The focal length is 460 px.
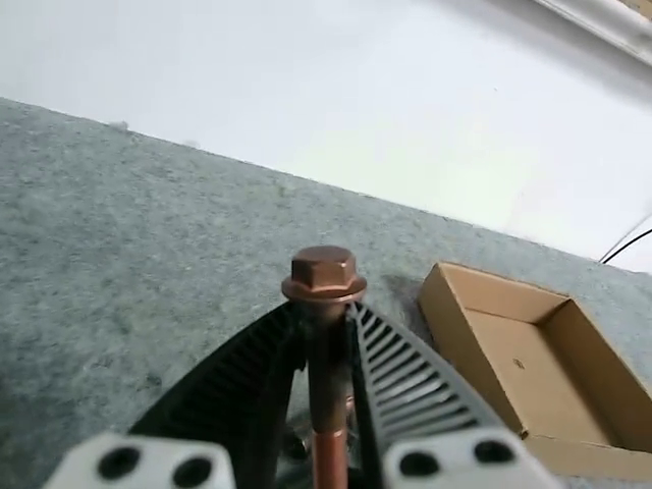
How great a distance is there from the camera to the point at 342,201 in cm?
46.4

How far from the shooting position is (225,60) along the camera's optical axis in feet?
1.35

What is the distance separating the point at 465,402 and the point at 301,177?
15.49 inches

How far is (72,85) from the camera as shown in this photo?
1.291ft

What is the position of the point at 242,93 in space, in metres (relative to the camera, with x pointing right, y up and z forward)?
(-0.076, 0.143, 0.432)

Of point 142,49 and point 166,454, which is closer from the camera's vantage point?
point 166,454

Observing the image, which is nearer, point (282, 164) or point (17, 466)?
point (17, 466)

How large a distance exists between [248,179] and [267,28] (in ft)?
0.43

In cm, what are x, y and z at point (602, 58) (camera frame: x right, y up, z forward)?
(30.1, 20.2, 49.5)

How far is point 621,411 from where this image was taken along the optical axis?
1.130 feet

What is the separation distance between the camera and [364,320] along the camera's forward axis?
0.12m

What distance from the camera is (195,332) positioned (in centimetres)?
26.2

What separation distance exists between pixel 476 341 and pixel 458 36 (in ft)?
1.00

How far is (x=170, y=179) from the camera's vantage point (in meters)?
0.37

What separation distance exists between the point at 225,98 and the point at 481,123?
0.28 meters

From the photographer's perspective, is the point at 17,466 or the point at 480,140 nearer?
the point at 17,466

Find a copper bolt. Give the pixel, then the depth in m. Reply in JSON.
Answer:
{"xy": [324, 277], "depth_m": 0.112}

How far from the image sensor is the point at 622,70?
510mm
